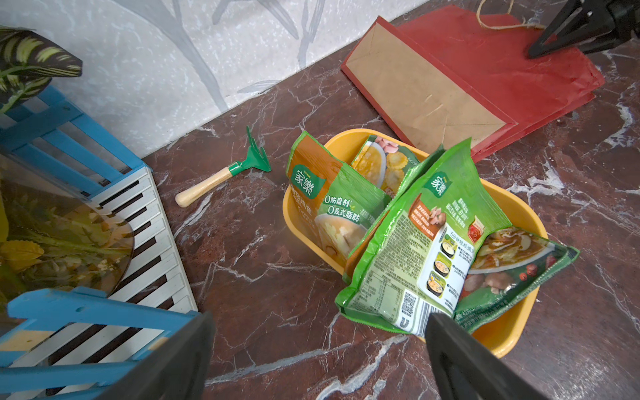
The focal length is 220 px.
* **the yellow tray at pixel (501, 340) side relative to gripper (left/right):** right
* **TCP vertical move in camera frame for the yellow tray at pixel (501, 340):** down
* **remaining stroke from fingertips to the yellow tray at pixel (501, 340) (cm):** 5
